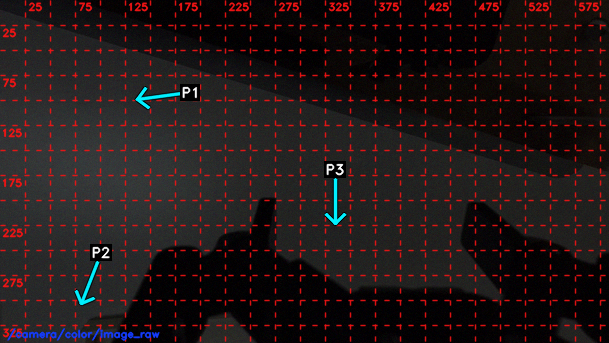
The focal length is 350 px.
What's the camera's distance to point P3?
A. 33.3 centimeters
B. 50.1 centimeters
B.
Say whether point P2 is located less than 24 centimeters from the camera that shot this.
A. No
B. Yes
A.
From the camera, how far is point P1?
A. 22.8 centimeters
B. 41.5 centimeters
B.
